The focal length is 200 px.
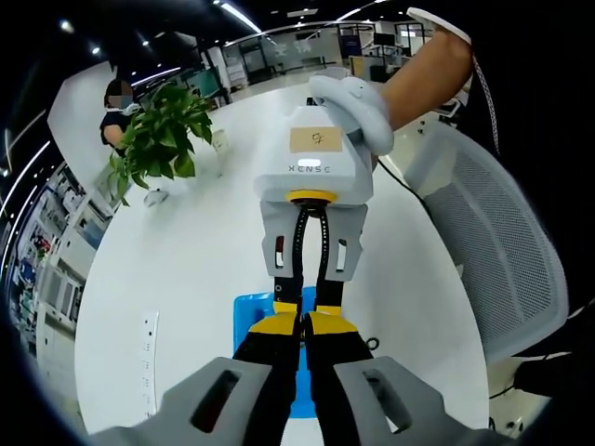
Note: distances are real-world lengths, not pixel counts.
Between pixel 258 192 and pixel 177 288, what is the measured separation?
1.179 feet

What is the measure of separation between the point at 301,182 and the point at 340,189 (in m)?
0.02

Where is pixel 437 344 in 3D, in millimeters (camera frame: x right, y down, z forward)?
(192, 170, 188)

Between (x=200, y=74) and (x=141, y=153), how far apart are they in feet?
4.52

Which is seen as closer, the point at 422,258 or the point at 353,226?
the point at 353,226

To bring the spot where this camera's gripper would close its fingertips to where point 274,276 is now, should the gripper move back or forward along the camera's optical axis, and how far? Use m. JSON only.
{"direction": "forward", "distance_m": 0.043}

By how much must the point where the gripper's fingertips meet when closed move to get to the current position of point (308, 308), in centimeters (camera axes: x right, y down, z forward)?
(0.6, 6.0, 14.4)

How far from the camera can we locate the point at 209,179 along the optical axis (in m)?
0.57

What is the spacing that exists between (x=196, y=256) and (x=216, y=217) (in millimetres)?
109

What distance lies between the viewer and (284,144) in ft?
0.30

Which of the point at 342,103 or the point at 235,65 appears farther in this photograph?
the point at 235,65

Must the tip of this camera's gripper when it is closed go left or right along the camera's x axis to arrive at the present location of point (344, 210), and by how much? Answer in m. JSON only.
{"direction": "right", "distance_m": 0.030}

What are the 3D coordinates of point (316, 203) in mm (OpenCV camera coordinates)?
(8, -12, 108)

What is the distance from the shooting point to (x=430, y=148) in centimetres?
32.2

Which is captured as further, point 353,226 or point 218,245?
point 218,245

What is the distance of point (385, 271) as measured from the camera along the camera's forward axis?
28.2cm

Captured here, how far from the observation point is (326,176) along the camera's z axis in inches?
3.50

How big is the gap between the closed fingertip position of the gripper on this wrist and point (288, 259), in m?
0.05

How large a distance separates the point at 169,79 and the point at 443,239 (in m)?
6.70

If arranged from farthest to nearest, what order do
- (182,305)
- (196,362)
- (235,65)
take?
(235,65), (182,305), (196,362)

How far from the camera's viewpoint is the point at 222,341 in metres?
0.26

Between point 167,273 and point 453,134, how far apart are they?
2.191ft

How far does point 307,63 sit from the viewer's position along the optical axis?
4217 millimetres

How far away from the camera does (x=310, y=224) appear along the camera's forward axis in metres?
0.37

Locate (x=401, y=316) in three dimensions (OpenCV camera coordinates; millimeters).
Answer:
(142, 132, 232)

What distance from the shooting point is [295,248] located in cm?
16.0

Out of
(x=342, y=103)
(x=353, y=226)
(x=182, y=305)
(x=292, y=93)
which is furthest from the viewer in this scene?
(x=292, y=93)
